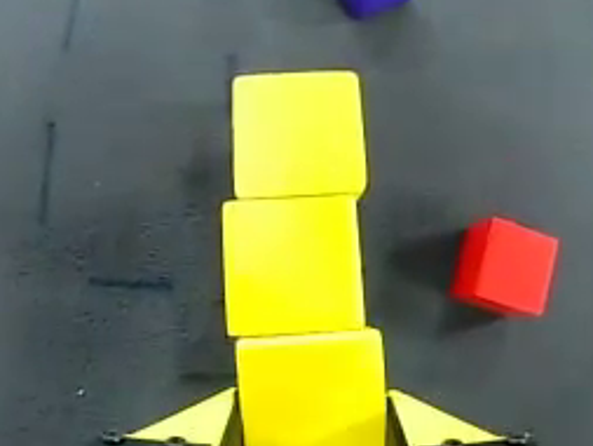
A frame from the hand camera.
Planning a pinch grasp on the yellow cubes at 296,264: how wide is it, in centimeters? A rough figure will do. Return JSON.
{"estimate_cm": 3}
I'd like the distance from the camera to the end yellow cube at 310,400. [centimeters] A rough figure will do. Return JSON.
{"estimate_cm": 10}
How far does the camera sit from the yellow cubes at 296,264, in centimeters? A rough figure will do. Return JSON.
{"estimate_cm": 10}
